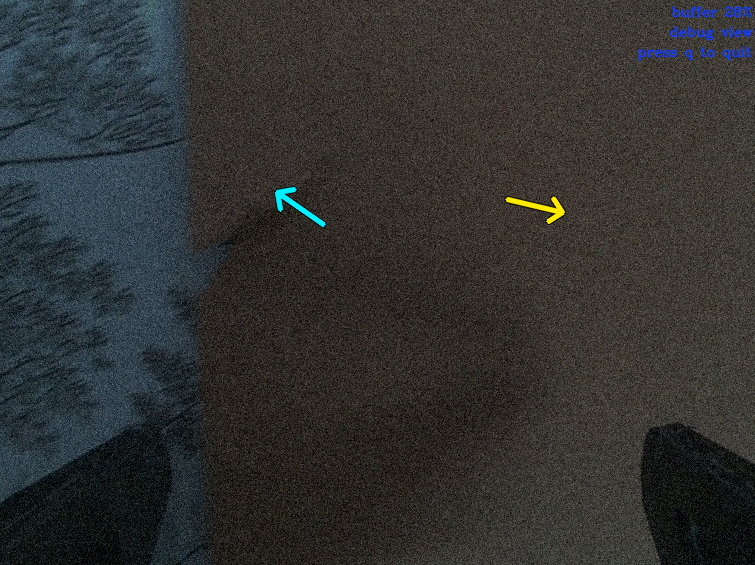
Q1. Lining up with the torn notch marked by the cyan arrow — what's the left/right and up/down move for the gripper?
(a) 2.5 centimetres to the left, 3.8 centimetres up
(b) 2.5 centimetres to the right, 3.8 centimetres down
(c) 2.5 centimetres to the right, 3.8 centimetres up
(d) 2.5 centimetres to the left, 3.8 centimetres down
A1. (a) 2.5 centimetres to the left, 3.8 centimetres up

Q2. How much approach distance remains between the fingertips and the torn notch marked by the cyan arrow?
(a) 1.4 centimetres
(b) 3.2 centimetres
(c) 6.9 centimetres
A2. (b) 3.2 centimetres

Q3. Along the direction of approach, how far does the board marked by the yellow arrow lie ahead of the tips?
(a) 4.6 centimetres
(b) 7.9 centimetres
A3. (a) 4.6 centimetres

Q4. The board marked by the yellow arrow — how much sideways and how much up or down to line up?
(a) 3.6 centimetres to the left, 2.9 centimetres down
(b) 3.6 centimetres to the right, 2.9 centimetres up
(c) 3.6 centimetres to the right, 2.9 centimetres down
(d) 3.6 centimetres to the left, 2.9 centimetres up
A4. (b) 3.6 centimetres to the right, 2.9 centimetres up

